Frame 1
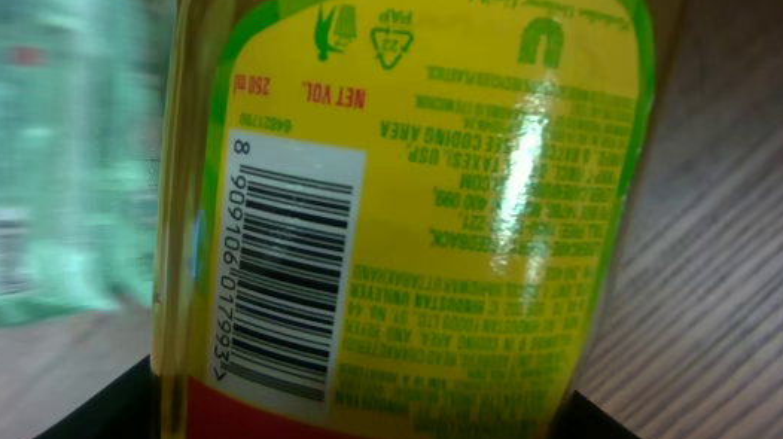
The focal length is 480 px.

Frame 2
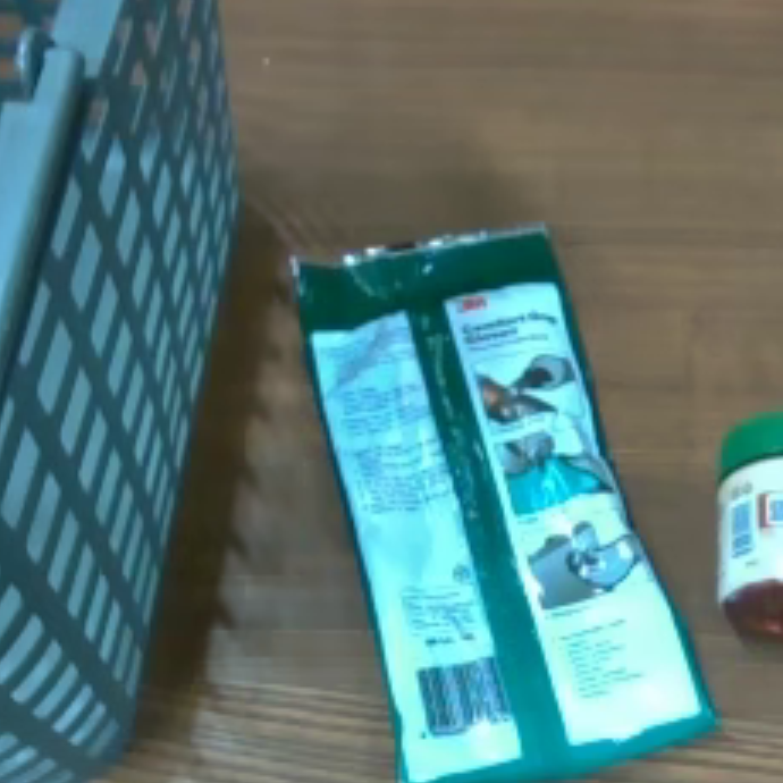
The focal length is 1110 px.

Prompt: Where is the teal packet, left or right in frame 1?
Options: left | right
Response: left

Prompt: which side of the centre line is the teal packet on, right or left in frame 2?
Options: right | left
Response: right

